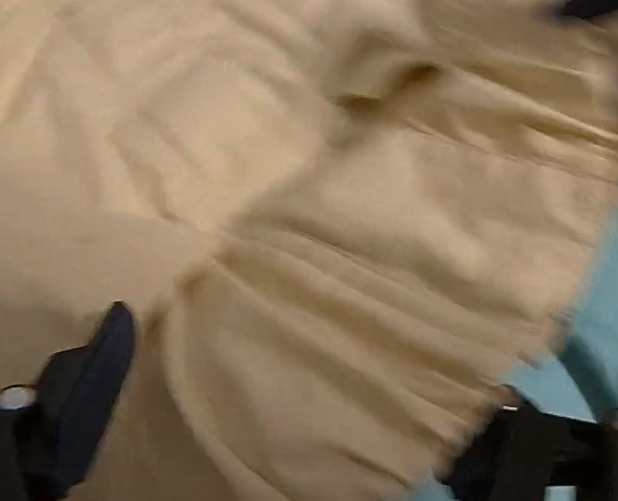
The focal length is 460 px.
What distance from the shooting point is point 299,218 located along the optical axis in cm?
18.0

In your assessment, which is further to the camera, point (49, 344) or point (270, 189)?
point (270, 189)

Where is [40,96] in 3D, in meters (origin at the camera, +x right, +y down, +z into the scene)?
(-0.145, -0.080, 0.209)

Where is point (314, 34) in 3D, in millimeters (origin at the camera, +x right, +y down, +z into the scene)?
(5, -119, 237)

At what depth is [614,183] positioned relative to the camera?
0.500 ft

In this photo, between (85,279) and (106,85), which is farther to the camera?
(106,85)

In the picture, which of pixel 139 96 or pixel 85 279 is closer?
pixel 85 279

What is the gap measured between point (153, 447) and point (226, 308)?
56mm

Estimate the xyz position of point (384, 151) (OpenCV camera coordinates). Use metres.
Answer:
(0.032, -0.041, 0.190)

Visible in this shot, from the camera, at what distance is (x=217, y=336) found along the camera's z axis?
157mm

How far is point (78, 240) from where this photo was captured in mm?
171

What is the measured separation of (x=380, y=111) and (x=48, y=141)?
0.161 metres

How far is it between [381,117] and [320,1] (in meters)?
0.102

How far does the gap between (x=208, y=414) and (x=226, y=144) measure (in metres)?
0.116

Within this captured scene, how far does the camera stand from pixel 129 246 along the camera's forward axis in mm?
173

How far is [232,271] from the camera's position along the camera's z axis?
17.2 cm

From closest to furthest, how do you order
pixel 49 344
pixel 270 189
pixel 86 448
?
pixel 86 448 < pixel 49 344 < pixel 270 189

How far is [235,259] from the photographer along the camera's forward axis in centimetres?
17.4

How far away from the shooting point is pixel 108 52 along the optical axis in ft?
0.751

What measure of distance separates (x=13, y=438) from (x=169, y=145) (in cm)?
15.7

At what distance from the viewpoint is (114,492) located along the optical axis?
0.425 feet

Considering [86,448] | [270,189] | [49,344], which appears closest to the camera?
[86,448]

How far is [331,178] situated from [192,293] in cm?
7.2
